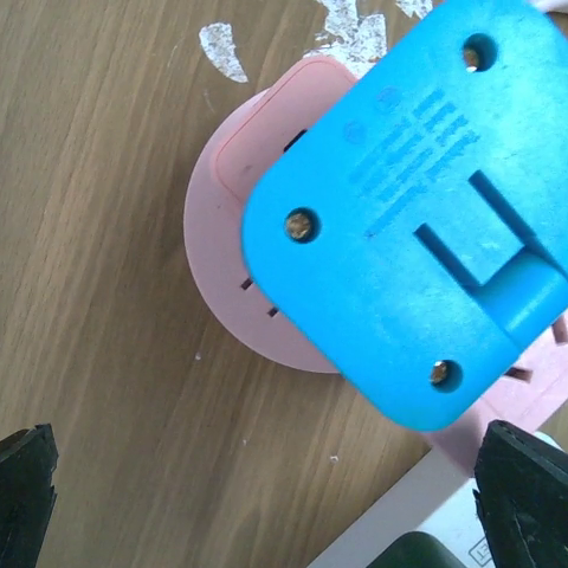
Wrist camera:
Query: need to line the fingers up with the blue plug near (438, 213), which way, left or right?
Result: right
